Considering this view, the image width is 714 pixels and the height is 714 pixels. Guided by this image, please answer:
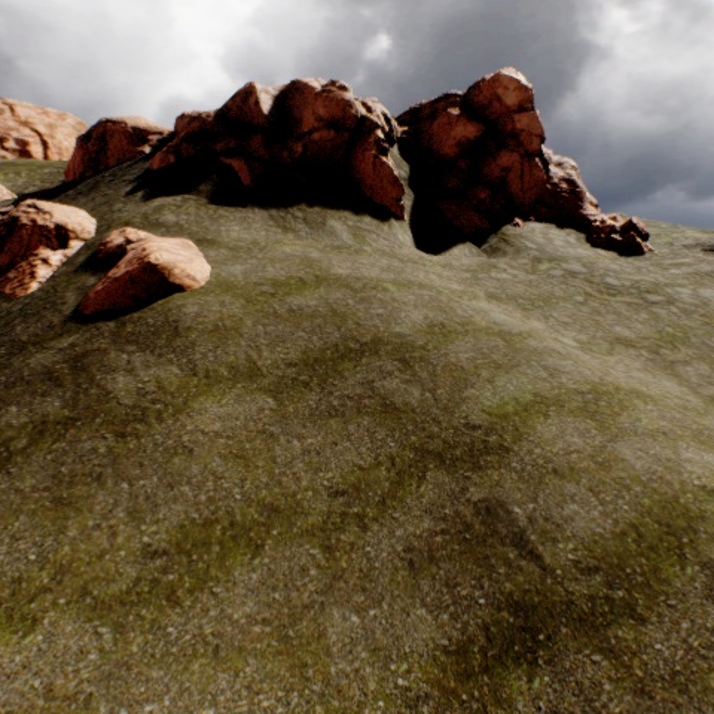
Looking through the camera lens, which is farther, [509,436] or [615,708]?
[509,436]

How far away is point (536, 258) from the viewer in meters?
20.9

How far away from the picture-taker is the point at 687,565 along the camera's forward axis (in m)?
7.23

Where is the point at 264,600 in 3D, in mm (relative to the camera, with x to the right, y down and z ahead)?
(-1358, 3611, 7456)

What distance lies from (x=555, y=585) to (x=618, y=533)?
1526 mm

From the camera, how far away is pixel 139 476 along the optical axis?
348 inches

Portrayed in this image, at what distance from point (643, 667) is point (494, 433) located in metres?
4.26

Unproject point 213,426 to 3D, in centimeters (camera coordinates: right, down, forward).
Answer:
(-280, 134, 975)

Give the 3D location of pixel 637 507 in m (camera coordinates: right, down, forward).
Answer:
(4.85, 2.59, 8.01)

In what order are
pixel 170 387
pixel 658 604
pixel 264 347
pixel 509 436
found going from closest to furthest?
pixel 658 604
pixel 509 436
pixel 170 387
pixel 264 347

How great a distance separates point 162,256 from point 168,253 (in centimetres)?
52

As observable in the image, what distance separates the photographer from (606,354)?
13.8 metres

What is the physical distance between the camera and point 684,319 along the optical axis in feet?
54.5

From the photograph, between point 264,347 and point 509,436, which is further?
point 264,347

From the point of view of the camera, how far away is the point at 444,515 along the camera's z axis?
8328 mm

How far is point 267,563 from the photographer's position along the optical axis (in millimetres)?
7874

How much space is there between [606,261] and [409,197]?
9742 millimetres

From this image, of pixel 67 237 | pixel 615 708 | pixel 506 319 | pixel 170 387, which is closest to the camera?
pixel 615 708

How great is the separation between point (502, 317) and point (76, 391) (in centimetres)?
1070

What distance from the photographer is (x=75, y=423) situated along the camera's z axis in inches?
382

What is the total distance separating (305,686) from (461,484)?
155 inches

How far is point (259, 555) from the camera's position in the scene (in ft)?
26.1
